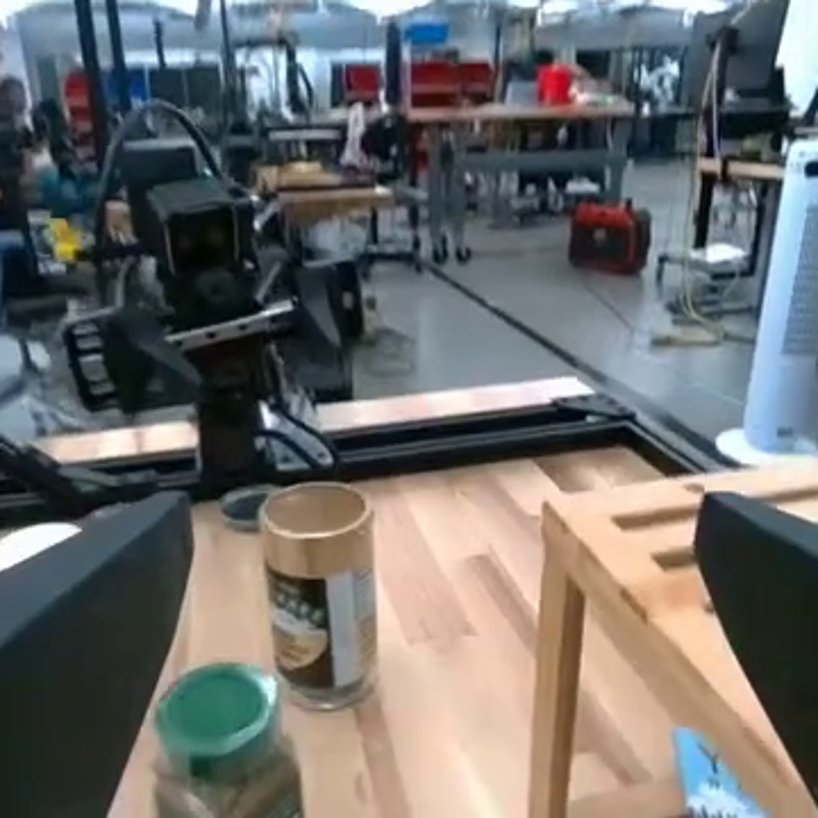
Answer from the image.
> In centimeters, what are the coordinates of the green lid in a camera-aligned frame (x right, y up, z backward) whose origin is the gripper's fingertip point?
(-6.5, -8.9, -15.5)
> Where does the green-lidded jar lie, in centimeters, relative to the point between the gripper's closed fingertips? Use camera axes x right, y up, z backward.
(-6.0, -10.7, -14.3)
